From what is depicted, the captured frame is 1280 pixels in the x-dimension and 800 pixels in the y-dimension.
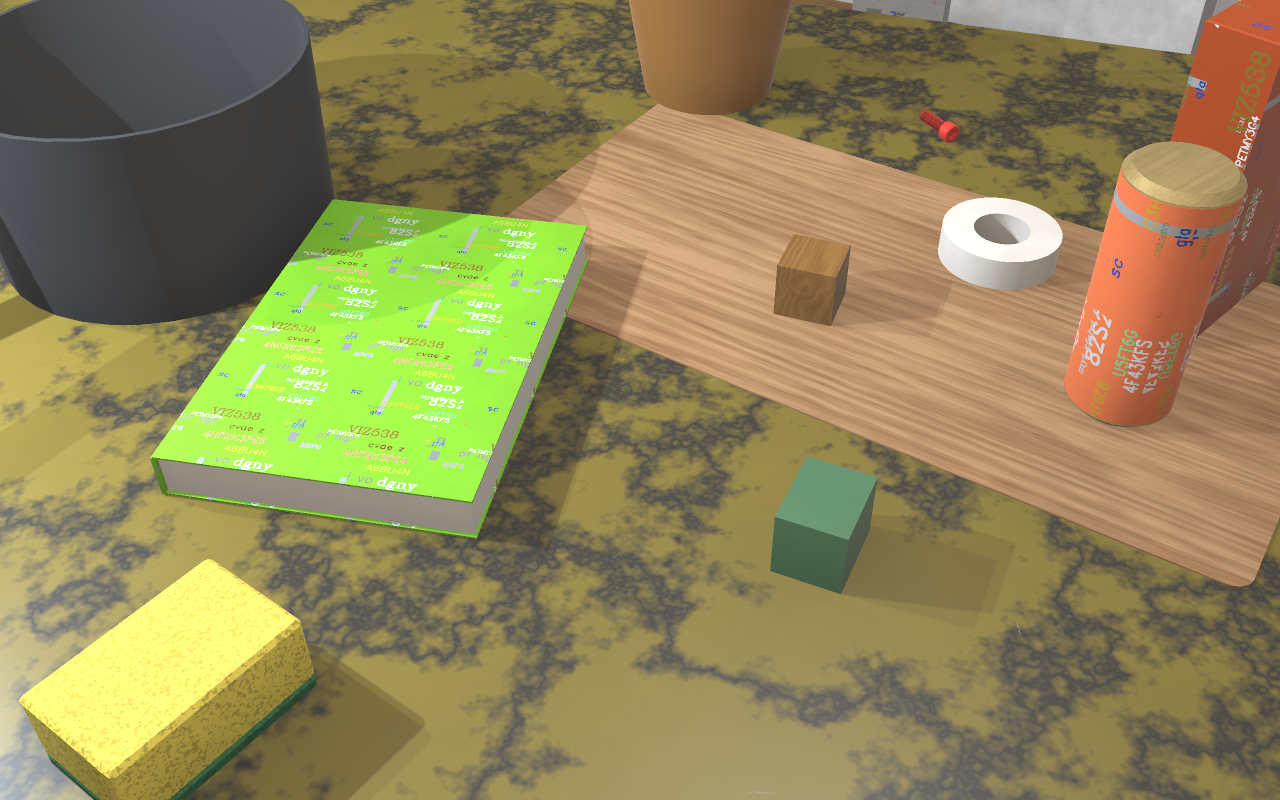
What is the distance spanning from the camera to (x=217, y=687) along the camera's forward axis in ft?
1.576

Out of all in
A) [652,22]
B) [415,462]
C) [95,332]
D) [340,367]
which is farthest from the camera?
[652,22]

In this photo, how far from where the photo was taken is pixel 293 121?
0.708 metres

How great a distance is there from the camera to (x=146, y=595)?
567 millimetres

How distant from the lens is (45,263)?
695mm

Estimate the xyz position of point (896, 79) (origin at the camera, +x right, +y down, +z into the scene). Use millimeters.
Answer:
(183, -229, 928)

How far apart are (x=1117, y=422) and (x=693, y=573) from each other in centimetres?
23.0

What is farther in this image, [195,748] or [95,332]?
[95,332]

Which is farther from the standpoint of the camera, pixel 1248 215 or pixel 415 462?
pixel 1248 215

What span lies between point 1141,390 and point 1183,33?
8.339 feet

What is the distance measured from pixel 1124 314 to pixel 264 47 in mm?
525

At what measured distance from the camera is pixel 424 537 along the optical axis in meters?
0.592

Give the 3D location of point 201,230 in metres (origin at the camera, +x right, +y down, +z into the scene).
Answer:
(-0.232, -0.090, 0.689)

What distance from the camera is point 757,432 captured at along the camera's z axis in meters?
0.644

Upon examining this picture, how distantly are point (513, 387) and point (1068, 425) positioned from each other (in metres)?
0.275

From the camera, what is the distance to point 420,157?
85.0 cm

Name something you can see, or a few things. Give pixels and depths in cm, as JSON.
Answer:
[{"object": "can", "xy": [1152, 281], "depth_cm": 58.5}, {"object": "block", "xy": [823, 524], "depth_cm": 54.9}]

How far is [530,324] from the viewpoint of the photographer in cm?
67.2
